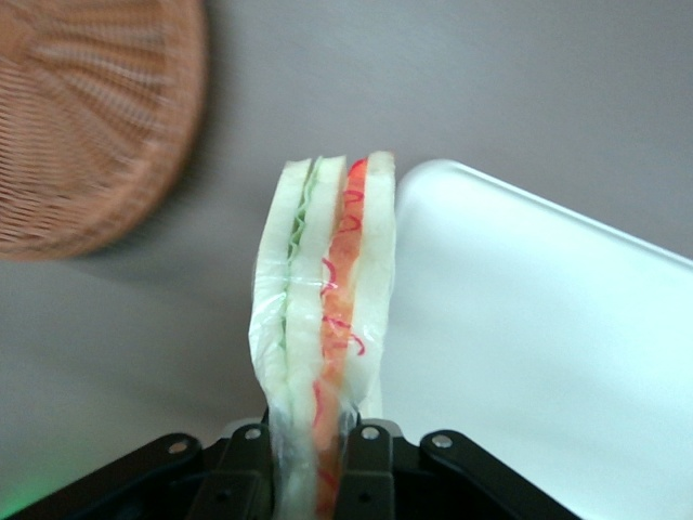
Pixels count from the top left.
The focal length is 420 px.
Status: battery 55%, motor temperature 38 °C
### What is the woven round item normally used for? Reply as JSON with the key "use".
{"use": "holding or serving items such as bread or fruit"}

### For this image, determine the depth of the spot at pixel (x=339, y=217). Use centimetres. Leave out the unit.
15.3

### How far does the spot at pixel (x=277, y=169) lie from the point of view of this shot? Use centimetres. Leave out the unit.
31.6

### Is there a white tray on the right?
Yes, there is a white tray on the right.

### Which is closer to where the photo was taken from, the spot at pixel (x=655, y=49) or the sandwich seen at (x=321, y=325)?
sandwich seen at (x=321, y=325)

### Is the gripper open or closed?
Closed around an object

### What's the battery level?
The battery level is 55%.

